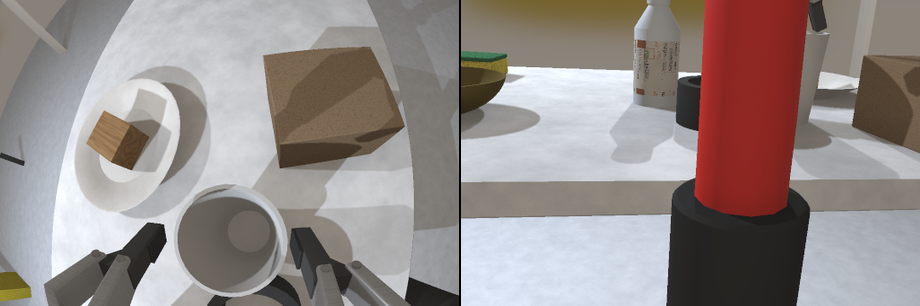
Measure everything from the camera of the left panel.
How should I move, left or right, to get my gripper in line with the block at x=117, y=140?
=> left
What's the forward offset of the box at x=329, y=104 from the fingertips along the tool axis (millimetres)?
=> 67
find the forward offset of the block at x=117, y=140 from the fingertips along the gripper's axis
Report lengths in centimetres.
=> 12.9
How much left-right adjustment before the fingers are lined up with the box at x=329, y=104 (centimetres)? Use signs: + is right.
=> 8.1
